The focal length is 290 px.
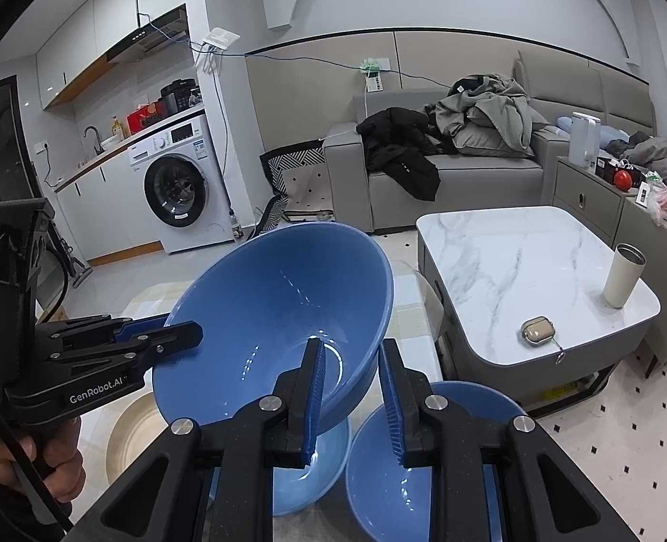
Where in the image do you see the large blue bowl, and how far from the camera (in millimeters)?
[278, 313], 216 millimeters

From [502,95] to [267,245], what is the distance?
5.988ft

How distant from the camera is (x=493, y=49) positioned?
5.082 ft

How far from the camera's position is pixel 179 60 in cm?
167.6

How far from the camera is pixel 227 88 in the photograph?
1.47 meters

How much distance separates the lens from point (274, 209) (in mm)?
2202

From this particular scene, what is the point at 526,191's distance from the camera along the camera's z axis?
4.483 ft

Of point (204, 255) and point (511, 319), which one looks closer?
point (511, 319)

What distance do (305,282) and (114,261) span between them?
2.92 m

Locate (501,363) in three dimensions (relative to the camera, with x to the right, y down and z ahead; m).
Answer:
(0.308, 0.170, 0.455)

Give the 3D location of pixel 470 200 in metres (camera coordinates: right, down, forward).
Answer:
(0.747, -0.392, 1.449)

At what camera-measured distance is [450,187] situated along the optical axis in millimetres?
1421

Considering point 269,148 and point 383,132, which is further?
point 269,148

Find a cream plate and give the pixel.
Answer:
(135, 428)

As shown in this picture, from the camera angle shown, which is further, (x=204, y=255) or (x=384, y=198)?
(x=204, y=255)

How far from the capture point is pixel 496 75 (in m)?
1.32

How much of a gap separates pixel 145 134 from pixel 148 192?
42.1 cm

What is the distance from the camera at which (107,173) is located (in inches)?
68.09

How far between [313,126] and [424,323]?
2001 millimetres
